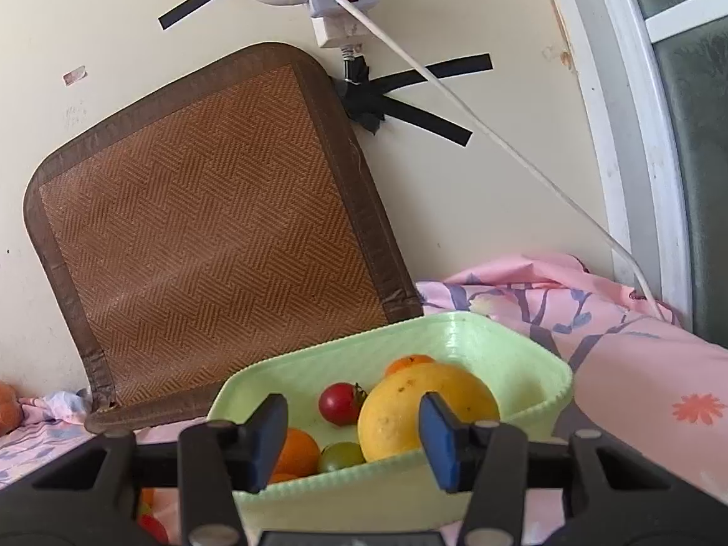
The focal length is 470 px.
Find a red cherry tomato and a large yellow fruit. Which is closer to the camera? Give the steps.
Red cherry tomato: at (342, 401), depth ≈ 29.3 cm
Large yellow fruit: at (387, 421), depth ≈ 18.4 cm
Depths: 18.4 < 29.3
Closer to the camera: large yellow fruit
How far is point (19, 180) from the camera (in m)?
0.454
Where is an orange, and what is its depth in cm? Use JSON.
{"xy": [300, 452], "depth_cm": 22.6}
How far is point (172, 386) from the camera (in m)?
0.467
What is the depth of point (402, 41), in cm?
43.7
